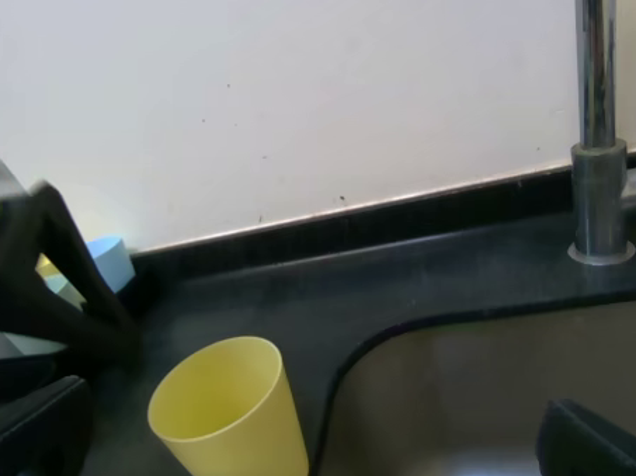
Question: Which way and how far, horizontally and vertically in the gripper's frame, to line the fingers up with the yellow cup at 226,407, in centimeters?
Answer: 5.8 centimeters to the left; 14.5 centimeters down.

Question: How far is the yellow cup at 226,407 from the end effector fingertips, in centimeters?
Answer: 20.6 centimeters.

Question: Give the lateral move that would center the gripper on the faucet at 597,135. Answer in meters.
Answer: 0.208 meters to the right.

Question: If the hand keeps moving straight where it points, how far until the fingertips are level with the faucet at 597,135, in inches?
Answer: 11.1 inches.

